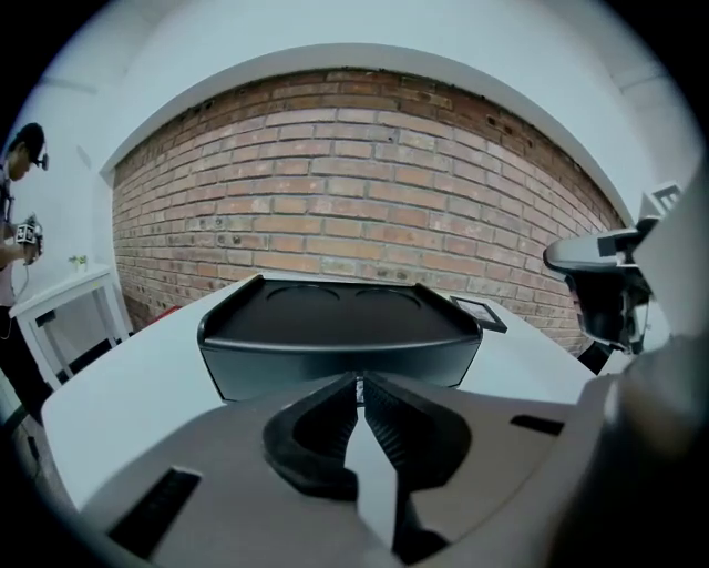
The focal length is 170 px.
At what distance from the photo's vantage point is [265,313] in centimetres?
14.4

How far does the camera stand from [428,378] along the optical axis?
141 millimetres

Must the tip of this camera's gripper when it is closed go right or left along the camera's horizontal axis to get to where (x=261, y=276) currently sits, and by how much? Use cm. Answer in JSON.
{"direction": "left", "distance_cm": 13.9}

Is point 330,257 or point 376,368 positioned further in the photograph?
point 330,257

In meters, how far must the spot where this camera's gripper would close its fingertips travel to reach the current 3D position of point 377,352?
0.01

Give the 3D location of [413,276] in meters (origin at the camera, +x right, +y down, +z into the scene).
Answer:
(0.174, -0.027, 0.502)

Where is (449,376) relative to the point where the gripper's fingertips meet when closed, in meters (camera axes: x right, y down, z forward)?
(0.084, 0.039, 0.034)

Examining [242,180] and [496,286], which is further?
[496,286]

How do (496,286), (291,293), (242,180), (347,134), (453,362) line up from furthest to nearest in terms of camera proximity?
1. (496,286)
2. (242,180)
3. (347,134)
4. (291,293)
5. (453,362)

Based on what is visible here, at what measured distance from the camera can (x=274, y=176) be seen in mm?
429

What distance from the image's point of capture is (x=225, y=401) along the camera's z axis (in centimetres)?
11.9

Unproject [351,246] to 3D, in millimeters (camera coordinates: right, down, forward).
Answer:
(-18, -115, 484)

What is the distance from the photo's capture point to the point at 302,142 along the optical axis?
39.6 centimetres

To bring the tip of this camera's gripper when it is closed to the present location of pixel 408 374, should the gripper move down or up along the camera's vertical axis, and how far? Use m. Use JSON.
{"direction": "down", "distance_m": 0.025}

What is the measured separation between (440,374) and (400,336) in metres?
0.06

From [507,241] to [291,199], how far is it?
2.358 ft

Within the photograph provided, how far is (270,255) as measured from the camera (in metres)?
0.50

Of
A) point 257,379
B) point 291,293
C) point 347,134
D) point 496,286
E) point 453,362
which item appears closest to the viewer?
point 257,379

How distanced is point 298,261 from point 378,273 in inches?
9.90

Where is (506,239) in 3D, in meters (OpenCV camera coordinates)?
(0.506, -0.158, 0.446)

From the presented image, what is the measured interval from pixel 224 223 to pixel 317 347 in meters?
0.63

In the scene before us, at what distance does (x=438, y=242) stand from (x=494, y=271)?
243 mm

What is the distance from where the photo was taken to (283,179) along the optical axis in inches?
16.99

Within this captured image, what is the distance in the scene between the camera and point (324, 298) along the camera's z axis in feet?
0.64

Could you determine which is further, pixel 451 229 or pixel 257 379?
pixel 451 229

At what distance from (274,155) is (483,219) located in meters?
0.69

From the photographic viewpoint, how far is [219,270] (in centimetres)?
52.4
